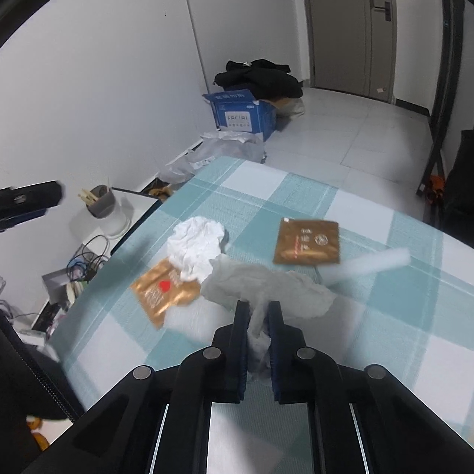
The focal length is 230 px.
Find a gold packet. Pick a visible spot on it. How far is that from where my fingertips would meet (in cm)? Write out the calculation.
Where the fingertips would meet: at (261, 311), depth ~ 12.9 cm
Gold packet: at (305, 241), depth ~ 21.5 cm
Forward = object depth - fingertip depth = 21.5 - 12.9 = 8.6 cm
Right of the fingertips ~ 4.3 cm
Down from the fingertips ~ -4.3 cm
Distance = sqrt(forward**2 + right**2 + down**2) = sqrt(8.6**2 + 4.3**2 + (-4.3)**2) = 10.5 cm
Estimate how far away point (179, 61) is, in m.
0.749
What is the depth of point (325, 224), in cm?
22.7
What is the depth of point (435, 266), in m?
0.182
